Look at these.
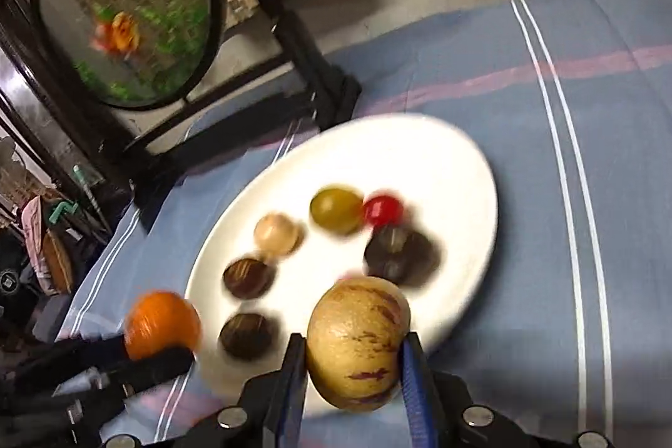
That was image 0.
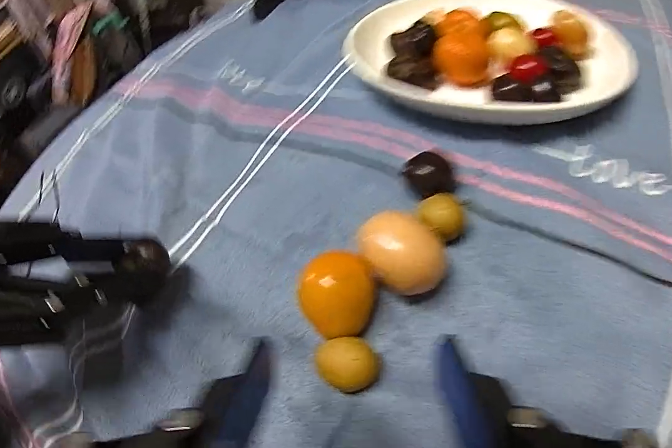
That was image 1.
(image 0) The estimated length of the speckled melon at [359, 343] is 4 cm.
